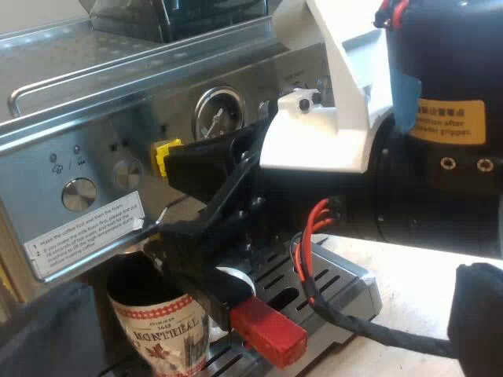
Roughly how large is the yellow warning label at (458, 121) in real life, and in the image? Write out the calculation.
True span ≈ 2.3 cm
Edges: (416, 121), (485, 122)
Span in pixels = √((485 - 416)² + (122 - 121)²) = 69 px
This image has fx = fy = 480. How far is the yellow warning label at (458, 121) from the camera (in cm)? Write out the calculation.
Distance = focal length × true span / span in pixels = 480 × 2.3 / 69 = 16.0 cm
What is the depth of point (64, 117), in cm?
24.3
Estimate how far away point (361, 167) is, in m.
0.194
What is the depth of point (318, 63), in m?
0.357
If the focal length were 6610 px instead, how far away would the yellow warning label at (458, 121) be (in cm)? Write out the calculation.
Distance = focal length × true span / span in pixels = 6610 × 2.3 / 69 = 220.3 cm
